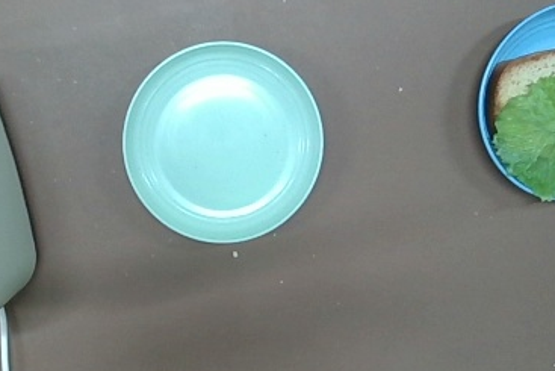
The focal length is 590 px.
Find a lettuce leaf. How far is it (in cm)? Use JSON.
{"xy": [554, 132], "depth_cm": 56.4}
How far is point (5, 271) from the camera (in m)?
0.516
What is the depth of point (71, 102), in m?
0.595
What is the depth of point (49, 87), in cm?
59.2
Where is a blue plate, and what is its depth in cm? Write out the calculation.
Location: (221, 132)
Edges: (152, 213), (293, 71)
Span in pixels = √((293 − 152)² + (213 − 71)²) = 200 px
Physical span ≈ 19.8 cm
Depth = focal length × physical span ÷ span in pixels = 590 × 19.8 ÷ 200 = 58.4 cm
